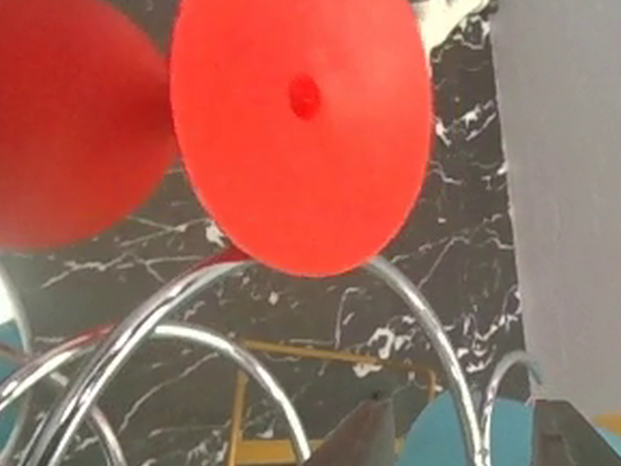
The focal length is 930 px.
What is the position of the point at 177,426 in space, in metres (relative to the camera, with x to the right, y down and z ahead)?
(-0.066, 0.099, 0.486)

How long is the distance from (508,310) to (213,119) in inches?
22.42

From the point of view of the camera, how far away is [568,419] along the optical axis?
0.401 ft

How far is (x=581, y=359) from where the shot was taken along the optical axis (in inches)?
27.94

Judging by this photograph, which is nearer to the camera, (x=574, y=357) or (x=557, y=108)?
(x=557, y=108)

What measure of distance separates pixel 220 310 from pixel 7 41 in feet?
0.894

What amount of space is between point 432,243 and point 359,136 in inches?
17.31

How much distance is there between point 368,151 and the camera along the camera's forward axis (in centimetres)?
21.0

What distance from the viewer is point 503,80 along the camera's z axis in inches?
27.26

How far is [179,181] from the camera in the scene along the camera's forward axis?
48.7 cm

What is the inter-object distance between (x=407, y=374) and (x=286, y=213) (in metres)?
0.448

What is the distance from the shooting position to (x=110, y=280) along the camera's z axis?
45.8 cm

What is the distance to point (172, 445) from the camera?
0.485 m

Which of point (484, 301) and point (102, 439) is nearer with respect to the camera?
point (102, 439)

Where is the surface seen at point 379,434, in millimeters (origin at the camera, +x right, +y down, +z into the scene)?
(9, 27, 125)

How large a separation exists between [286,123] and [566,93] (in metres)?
0.512

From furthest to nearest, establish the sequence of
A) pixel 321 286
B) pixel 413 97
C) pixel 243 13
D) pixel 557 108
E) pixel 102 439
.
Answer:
pixel 557 108 > pixel 321 286 > pixel 102 439 > pixel 413 97 > pixel 243 13

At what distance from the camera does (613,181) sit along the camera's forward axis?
65.3cm

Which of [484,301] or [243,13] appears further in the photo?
[484,301]

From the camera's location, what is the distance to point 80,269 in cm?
44.6

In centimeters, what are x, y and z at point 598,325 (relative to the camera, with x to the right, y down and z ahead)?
(22.1, 7.0, 69.1)

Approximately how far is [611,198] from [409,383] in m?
0.201

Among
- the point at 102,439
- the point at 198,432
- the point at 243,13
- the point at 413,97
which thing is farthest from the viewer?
the point at 198,432
